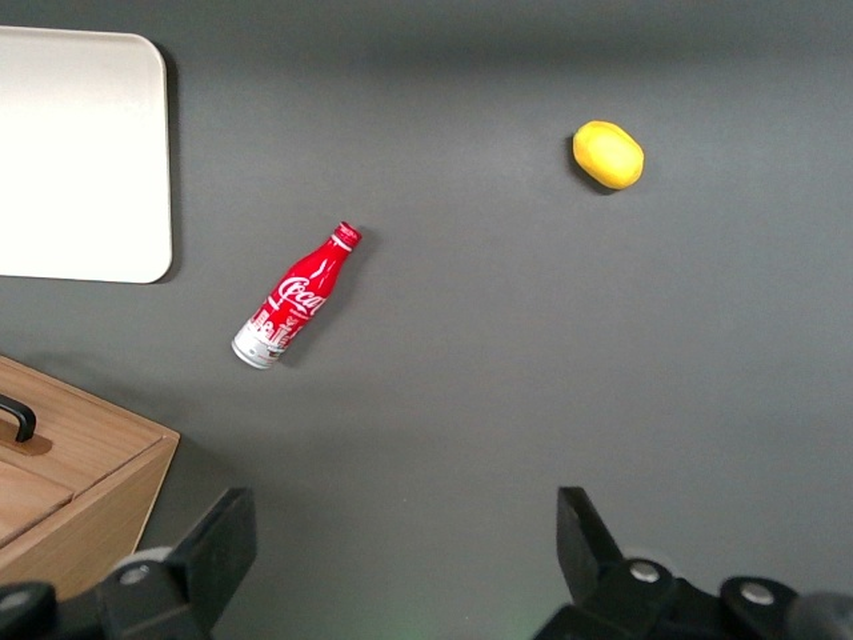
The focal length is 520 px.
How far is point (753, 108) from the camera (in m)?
0.568
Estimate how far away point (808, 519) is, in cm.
65.0
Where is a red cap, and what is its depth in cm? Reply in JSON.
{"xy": [344, 232], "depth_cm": 56.2}
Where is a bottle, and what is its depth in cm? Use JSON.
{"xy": [307, 286], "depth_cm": 54.7}
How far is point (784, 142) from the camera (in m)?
0.574
